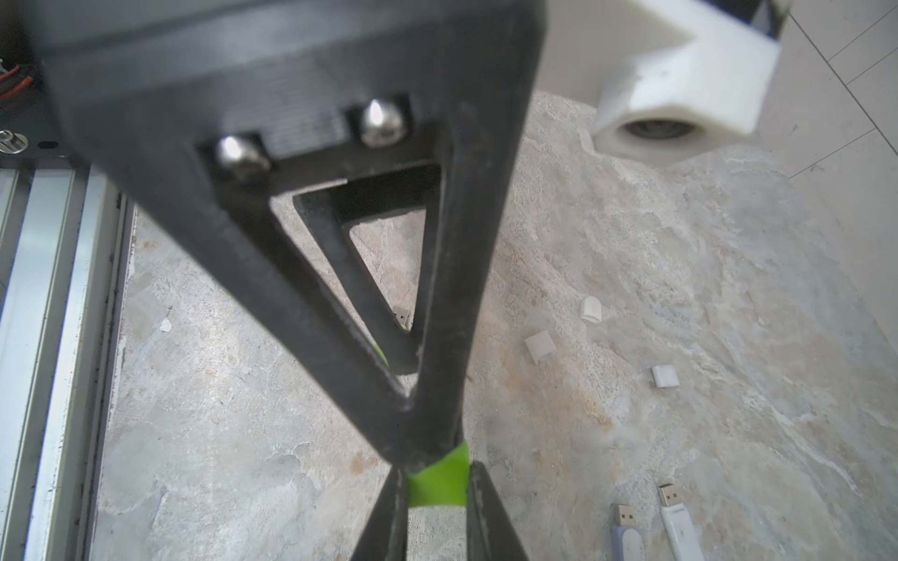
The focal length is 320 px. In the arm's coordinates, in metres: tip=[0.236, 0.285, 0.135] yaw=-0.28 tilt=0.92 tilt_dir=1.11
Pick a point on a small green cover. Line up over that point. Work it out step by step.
Small green cover: pixel (438, 480)
Spot straight below the gripper: (438, 476)
Error right in the image ≈ -0.003 m
Error up in the image ≈ -0.001 m
Image right, in the arm's axes = (cos(yaw), sin(yaw)) = (cos(-0.28), sin(-0.28)) = (0.961, -0.276)
Image up, in the arm's axes = (-sin(yaw), cos(yaw)) = (0.276, 0.961)
Move = error right × image right + error up × image up = -0.003 × (0.961, -0.276) + (-0.001) × (0.276, 0.961) = (-0.003, 0.000) m
Goal = tip + move = (0.236, 0.285) + (-0.003, 0.000) = (0.233, 0.285) m
Length of the move = √((-0.003)² + 0.000²) = 0.003 m
Lined up to begin with (within 0.02 m)? 0.003 < 0.02, so yes
